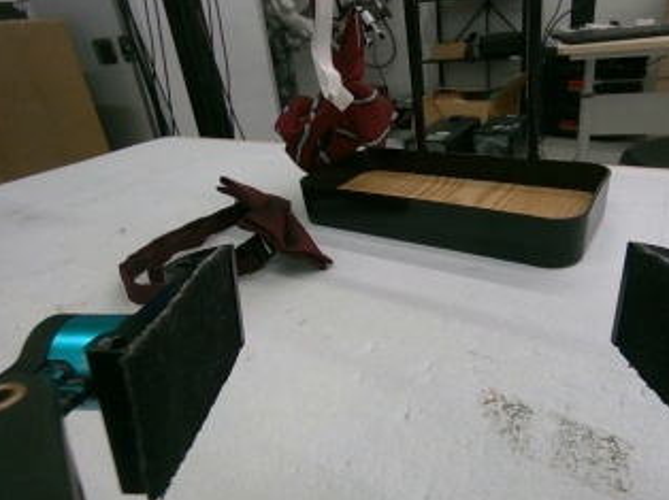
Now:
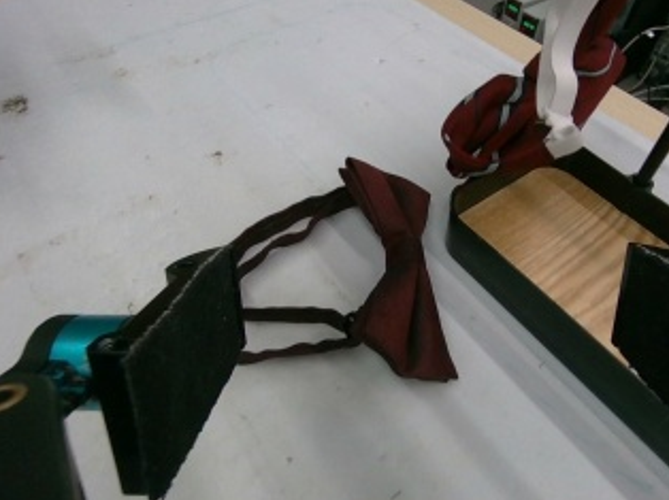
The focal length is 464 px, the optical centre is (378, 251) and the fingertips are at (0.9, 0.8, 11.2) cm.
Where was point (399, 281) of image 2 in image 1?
[272, 212]
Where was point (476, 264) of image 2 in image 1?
[332, 211]
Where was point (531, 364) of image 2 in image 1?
[385, 248]
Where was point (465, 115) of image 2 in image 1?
[286, 119]
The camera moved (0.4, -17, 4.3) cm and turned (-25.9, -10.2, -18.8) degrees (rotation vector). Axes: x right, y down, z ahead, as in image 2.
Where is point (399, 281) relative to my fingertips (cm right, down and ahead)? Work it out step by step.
Same point in image 1: (272, 212)
Lens distortion: small
Corrected for the turn = (272, 212) rotated by (25.9, 10.2, 18.8) degrees = (405, -42)
Shift in y = -42 - 281 = -323 px
Pixels from centre = -42 - 251 = -293 px
Depth = (focal length * move down - pixels from centre * move ahead) / shift = (464 * (-17) - (-293) * 4.3) / (-323) = (-7888 - (-1259.9)) / (-323) = -6628.1 / (-323) = 20.5 cm
Right of the camera = (x - centre x) * depth / focal length = (399 - 378) * 20.5 / 464 = 0.9 cm
Down from the camera = (y - centre y) * depth / focal length = (281 - 251) * 20.5 / 464 = 1.3 cm
Offset = (right, down, depth) - fingertips = (0.9, 1.3, 20.5) - (0.9, 0.8, 11.2) = (0.0, 0.5, 9.3) cm
Between the fingers? no
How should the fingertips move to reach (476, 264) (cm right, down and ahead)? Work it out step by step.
Same point in image 1: (332, 211)
Lens distortion: small
Corrected for the turn = (332, 211) rotated by (25.9, 10.2, 18.8) degrees = (471, -23)
Shift in y = -23 - 264 = -287 px
Pixels from centre = -23 - 251 = -274 px
Depth = (focal length * move down - pixels from centre * move ahead) / shift = (464 * (-17) - (-274) * 4.3) / (-287) = (-7888 - (-1178.2)) / (-287) = -6709.8 / (-287) = 23.4 cm
Right of the camera = (x - centre x) * depth / focal length = (476 - 378) * 23.4 / 464 = 4.9 cm
Down from the camera = (y - centre y) * depth / focal length = (264 - 251) * 23.4 / 464 = 0.7 cm
Offset = (right, down, depth) - fingertips = (4.9, 0.7, 23.4) - (0.9, 0.8, 11.2) = (4.0, -0.1, 12.2) cm
Between the fingers? no
